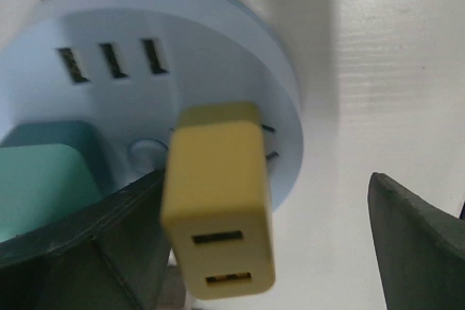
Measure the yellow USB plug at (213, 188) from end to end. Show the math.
True size: about 5.7 cm
Edge pixels: (208, 105), (221, 298)
Size in pixels = sqrt((221 - 208)^2 + (298 - 105)^2) = 193 px
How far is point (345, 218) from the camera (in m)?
0.216
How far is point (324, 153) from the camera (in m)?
0.187
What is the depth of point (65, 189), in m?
0.113
